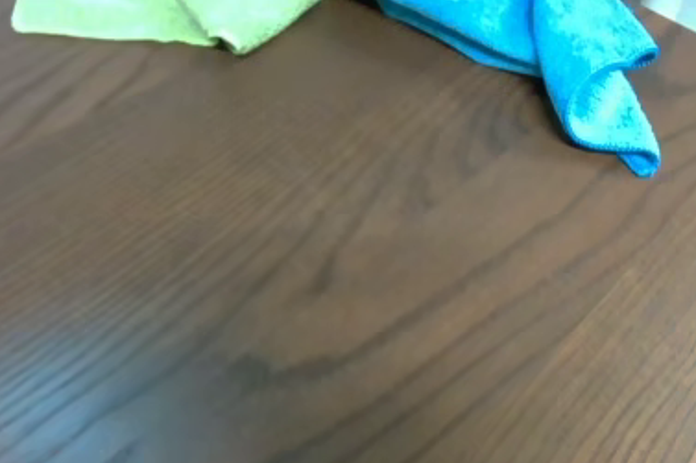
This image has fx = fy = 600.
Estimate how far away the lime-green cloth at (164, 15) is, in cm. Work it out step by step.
Actual span ≈ 17.4 cm
Edge pixels: (13, 15), (298, 15)
Apparent span = 298 - 13 = 285 px
Distance from the camera = focal length · actual span / apparent span = 600 · 17.4 / 285 = 36.6 cm
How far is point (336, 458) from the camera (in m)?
0.234
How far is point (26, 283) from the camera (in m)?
0.265
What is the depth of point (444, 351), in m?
0.265
